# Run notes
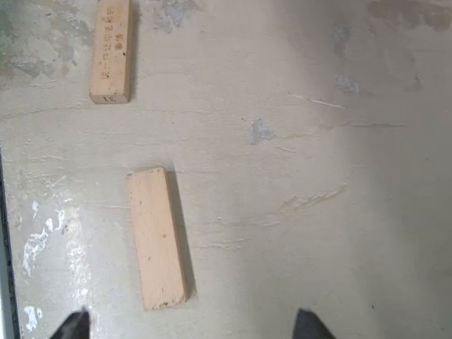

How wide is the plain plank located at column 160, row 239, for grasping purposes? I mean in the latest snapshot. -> 0.025 metres
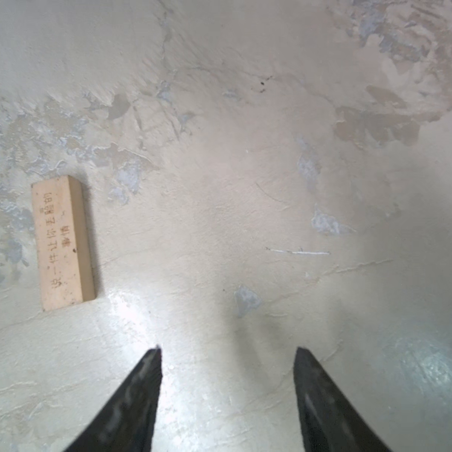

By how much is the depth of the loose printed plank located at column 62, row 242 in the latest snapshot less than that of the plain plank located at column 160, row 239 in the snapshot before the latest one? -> 0.058 metres
